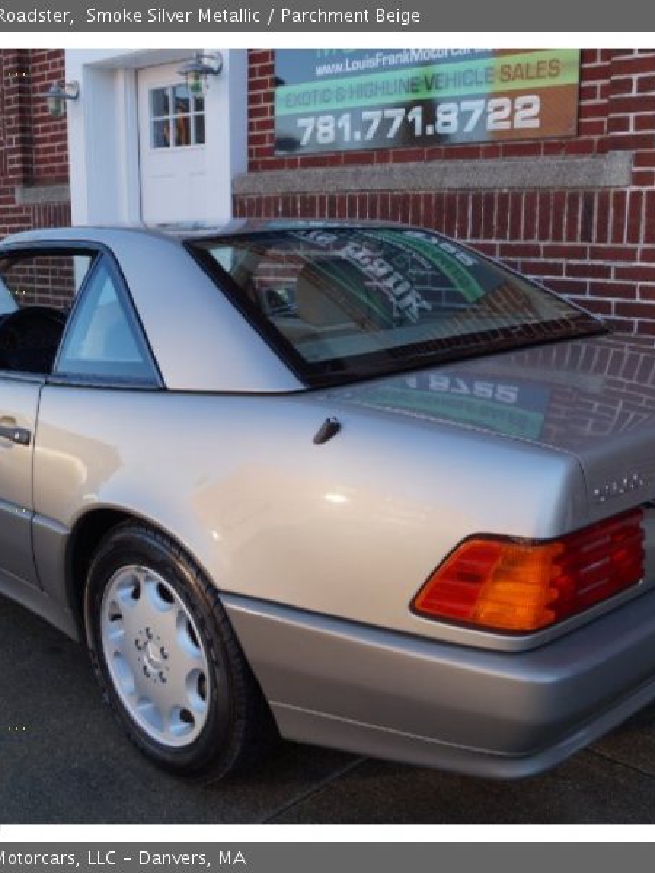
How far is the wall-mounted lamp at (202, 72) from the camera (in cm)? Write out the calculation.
Opposite edges: (220, 53), (188, 90)
Real size ≈ 32.4 cm
Apparent size = √((220 − 188)² + (90 − 53)²) = 49 px
Focal length ≈ 1050 px
Distance from the camera = focal length × real size ÷ apparent size = 1050 × 32.4 ÷ 49 = 694.3 cm
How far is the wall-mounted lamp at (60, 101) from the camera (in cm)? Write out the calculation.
Opposite edges: (41, 97), (79, 97)
Real size ≈ 30.4 cm
Apparent size = 79 − 41 = 38 px
Distance from the camera = focal length × real size ÷ apparent size = 1050 × 30.4 ÷ 38 = 840.0 cm
